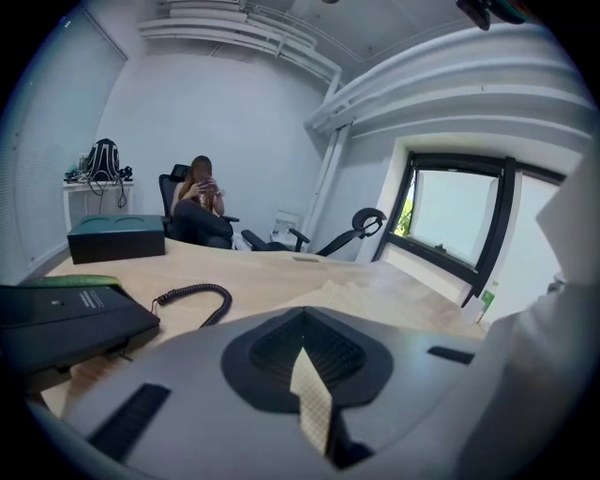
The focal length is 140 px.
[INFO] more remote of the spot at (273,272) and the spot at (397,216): the spot at (397,216)
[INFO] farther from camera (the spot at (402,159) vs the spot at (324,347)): the spot at (402,159)
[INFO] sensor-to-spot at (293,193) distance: 1802 millimetres
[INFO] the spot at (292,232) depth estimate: 1314 millimetres
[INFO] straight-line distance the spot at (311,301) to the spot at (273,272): 136 millimetres
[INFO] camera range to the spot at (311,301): 296 millimetres
